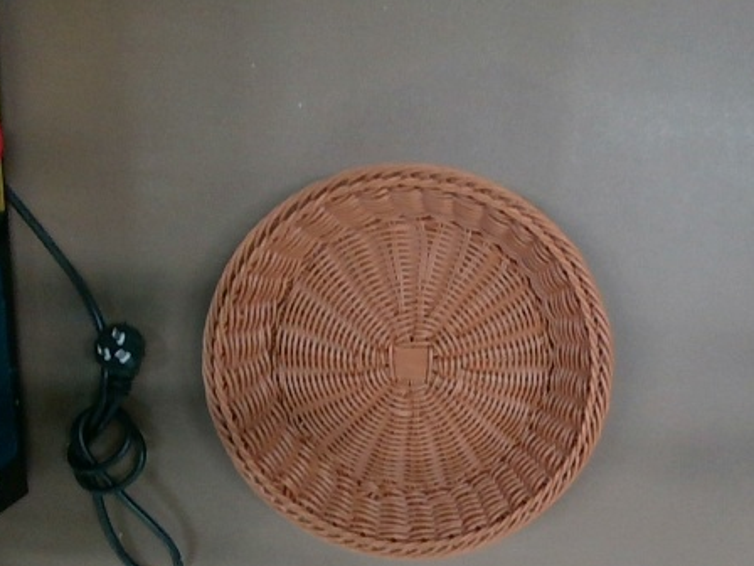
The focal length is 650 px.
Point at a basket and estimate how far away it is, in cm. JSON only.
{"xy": [408, 341], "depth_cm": 50.7}
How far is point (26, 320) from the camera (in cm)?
51.1
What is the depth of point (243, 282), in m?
0.46
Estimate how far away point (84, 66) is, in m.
0.47
